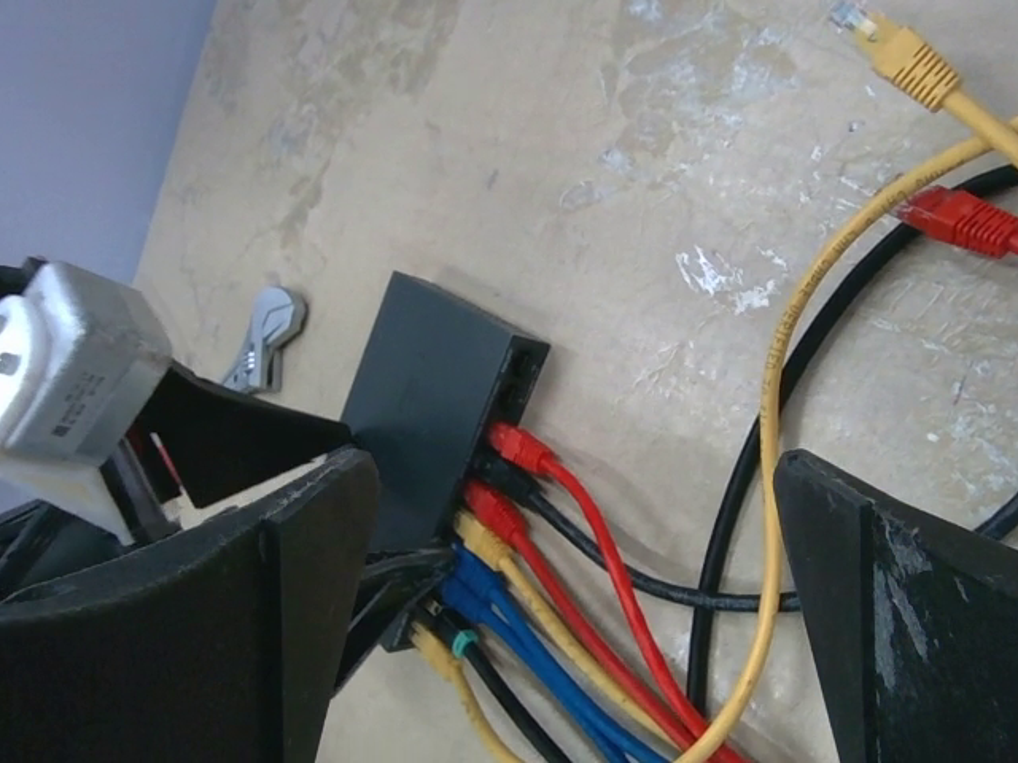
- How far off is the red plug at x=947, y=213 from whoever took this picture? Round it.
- ~8 in.
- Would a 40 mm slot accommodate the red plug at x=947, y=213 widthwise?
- Yes.
